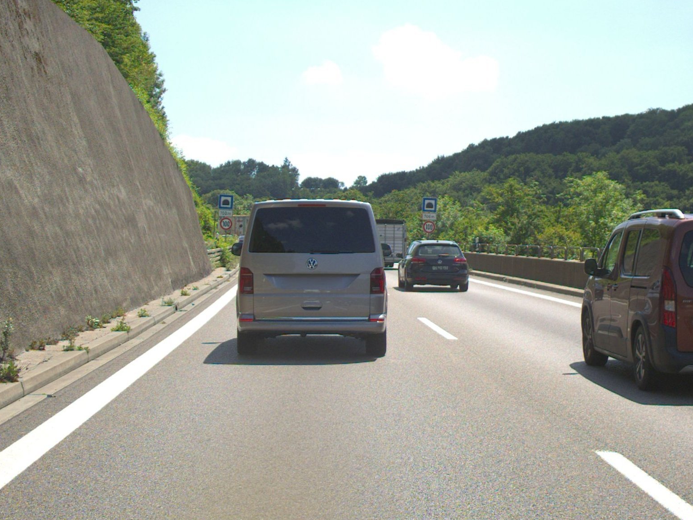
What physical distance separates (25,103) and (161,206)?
588 inches

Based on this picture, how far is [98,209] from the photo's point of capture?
25.8 metres

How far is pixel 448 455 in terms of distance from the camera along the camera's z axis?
10.9 metres

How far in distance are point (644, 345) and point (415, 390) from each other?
2466 mm

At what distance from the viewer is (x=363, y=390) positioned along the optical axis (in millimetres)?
15268

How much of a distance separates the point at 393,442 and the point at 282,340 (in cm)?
692

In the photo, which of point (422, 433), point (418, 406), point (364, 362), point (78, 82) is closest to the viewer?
point (422, 433)

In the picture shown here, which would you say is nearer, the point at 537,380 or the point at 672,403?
the point at 672,403

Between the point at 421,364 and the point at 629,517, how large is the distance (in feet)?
32.1

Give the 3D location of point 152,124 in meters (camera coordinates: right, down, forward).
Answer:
(-5.08, -3.51, 40.19)

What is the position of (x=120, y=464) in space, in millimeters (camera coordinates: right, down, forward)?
(-1507, 1352, 10264)

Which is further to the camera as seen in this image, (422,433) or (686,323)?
(686,323)

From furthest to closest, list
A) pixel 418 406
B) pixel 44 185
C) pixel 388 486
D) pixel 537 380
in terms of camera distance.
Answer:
pixel 44 185 → pixel 537 380 → pixel 418 406 → pixel 388 486

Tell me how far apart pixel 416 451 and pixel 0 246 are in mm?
7935

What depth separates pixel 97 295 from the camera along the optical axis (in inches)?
912

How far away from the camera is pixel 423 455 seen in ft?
35.6

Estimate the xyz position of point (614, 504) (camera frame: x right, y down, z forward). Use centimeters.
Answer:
(157, 142, 901)

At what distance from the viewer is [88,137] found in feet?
89.2

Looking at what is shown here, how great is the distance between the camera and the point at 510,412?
13602 millimetres

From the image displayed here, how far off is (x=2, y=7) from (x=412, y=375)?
908 cm

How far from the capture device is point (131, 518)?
8.41 meters

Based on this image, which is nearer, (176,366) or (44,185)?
(176,366)

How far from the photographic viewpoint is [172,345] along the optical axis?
21016 mm
